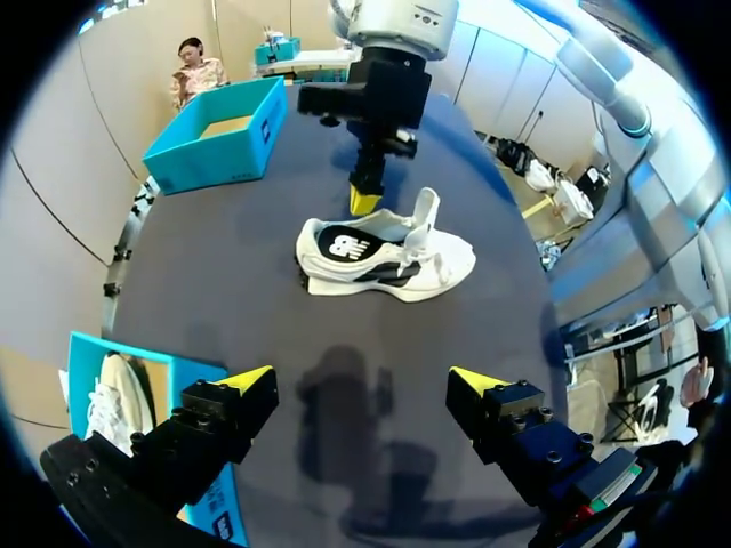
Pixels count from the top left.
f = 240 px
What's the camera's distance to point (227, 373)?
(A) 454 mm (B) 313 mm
B
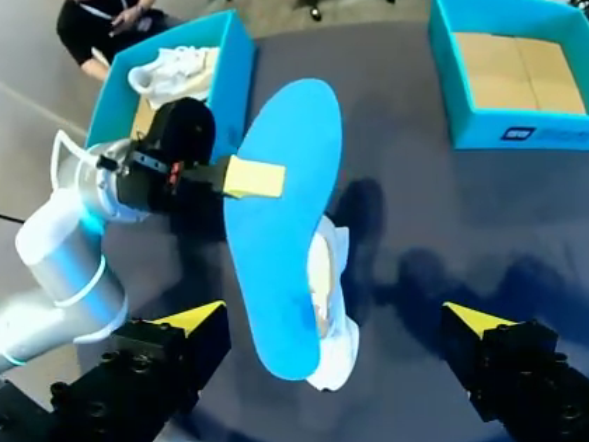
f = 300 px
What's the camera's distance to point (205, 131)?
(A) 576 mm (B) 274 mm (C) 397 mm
B
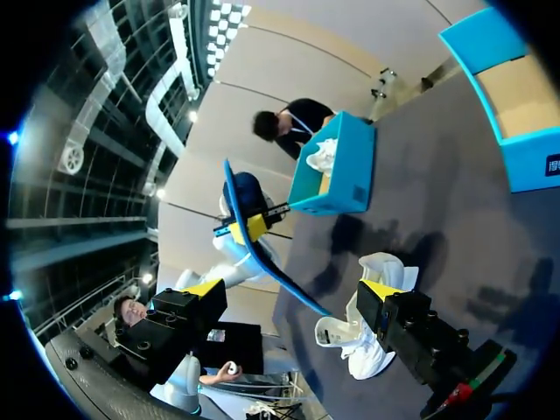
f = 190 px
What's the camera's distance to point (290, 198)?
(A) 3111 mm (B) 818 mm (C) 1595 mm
B
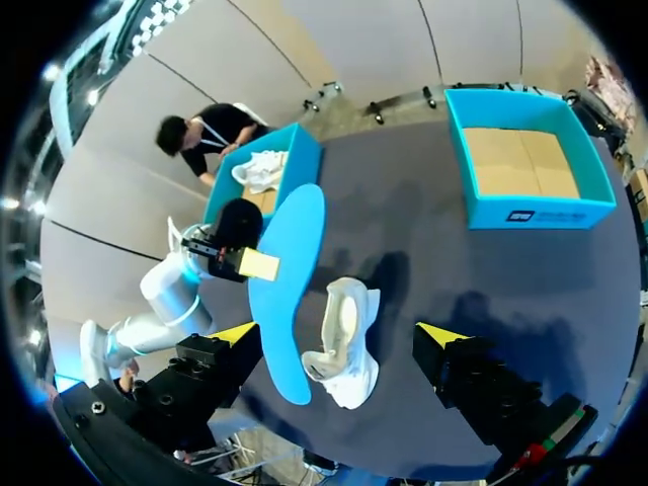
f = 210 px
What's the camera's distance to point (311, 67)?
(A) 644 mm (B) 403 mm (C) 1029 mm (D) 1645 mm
D
